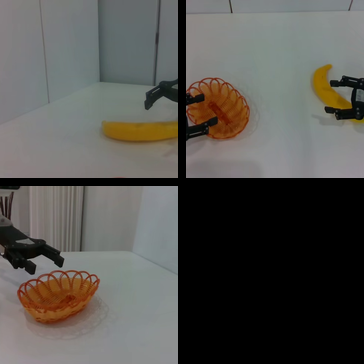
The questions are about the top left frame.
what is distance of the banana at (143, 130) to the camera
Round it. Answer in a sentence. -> In camera coordinates, the banana at (143, 130) has a depth of 46 cm.
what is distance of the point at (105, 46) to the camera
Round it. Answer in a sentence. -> In camera coordinates, the point at (105, 46) has a depth of 107 cm.
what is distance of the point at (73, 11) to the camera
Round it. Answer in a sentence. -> In camera coordinates, the point at (73, 11) has a depth of 84 cm.
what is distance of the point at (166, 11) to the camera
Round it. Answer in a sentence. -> In camera coordinates, the point at (166, 11) has a depth of 91 cm.
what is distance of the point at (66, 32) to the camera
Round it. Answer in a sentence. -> In camera coordinates, the point at (66, 32) has a depth of 81 cm.
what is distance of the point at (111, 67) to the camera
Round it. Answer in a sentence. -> In camera coordinates, the point at (111, 67) has a depth of 108 cm.
